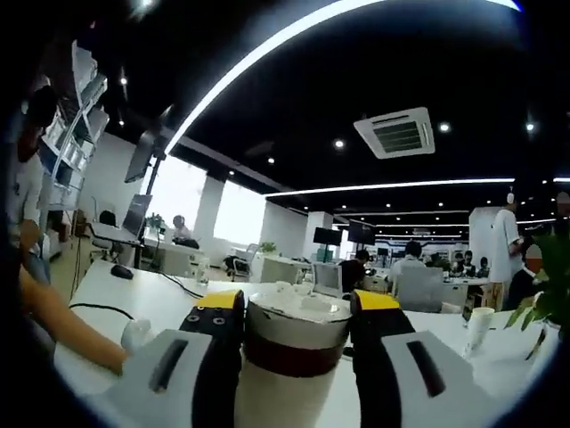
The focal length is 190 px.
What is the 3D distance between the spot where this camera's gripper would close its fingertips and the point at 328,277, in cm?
227.1

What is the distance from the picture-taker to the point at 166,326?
0.975ft

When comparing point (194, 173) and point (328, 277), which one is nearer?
point (328, 277)

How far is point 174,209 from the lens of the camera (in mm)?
3762

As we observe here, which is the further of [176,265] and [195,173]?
[195,173]

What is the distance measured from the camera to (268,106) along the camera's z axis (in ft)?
8.301

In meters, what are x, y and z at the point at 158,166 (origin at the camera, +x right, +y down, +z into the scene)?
(-0.778, -0.240, 0.854)

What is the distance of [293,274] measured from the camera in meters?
3.602

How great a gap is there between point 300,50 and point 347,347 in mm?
2402

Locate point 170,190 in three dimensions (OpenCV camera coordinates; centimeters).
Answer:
(-292.4, -42.1, 372.4)

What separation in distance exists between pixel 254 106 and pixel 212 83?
2.527 ft

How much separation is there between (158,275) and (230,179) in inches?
182.25

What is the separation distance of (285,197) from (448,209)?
16.721 ft

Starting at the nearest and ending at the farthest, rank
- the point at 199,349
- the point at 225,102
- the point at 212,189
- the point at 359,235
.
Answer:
the point at 199,349 → the point at 225,102 → the point at 359,235 → the point at 212,189

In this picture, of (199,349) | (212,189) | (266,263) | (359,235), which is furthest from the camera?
(212,189)

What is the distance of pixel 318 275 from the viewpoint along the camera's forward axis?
7.582ft

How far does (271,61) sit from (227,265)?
2.964 metres

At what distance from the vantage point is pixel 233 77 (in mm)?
1715

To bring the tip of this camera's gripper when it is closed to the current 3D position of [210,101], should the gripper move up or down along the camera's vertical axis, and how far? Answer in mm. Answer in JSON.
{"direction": "up", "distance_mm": 1525}

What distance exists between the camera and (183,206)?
12.937 feet

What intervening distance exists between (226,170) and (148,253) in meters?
3.115

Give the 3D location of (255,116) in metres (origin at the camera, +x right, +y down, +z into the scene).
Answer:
(-0.644, -1.503, 2.771)

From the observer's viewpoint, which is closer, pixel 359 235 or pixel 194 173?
pixel 359 235

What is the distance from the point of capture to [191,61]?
5.348ft

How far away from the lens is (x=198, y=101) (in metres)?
2.359

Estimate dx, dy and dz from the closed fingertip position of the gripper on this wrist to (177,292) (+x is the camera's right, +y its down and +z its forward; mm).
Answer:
(-450, 259, 426)

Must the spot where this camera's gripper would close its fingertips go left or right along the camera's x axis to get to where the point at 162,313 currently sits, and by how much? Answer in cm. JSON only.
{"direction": "left", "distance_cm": 36.4}
